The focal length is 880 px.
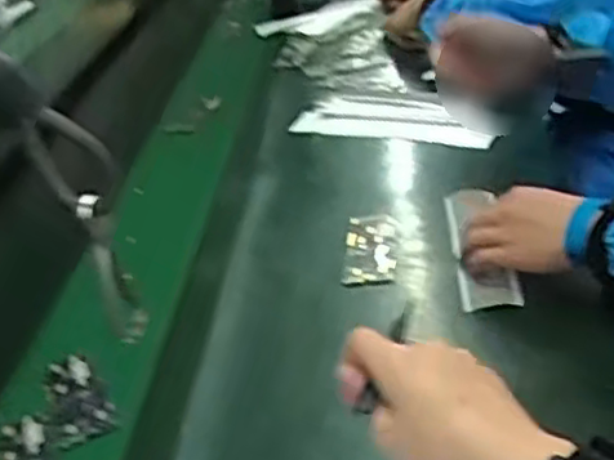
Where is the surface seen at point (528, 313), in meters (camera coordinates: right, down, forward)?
(0.179, 0.068, 0.700)

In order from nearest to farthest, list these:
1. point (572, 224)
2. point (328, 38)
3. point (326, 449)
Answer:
point (326, 449) → point (572, 224) → point (328, 38)

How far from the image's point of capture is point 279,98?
1260 mm

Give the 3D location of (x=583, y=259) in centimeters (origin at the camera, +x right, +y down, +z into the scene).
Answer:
(21.4, 2.3, 66.8)

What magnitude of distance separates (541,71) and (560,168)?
263 mm

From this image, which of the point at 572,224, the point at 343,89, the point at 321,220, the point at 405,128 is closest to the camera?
the point at 572,224

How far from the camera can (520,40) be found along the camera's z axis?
864 mm

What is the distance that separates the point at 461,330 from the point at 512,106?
406mm

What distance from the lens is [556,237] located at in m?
0.669

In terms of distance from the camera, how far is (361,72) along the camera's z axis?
1.233 meters

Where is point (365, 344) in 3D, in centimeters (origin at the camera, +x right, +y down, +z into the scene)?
(3.1, 6.1, 46.5)

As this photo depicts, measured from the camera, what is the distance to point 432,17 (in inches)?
45.62

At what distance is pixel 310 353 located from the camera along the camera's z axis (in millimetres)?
678

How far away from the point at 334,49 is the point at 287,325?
71.7cm

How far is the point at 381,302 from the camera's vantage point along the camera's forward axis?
2.471 ft

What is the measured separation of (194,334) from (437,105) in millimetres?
502

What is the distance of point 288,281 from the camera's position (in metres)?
0.774

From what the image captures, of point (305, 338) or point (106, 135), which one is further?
point (106, 135)

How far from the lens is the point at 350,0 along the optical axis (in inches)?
58.09

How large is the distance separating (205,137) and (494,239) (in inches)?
23.06

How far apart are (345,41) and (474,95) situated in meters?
0.392

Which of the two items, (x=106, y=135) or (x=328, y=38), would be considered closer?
(x=328, y=38)

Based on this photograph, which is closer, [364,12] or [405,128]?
[405,128]
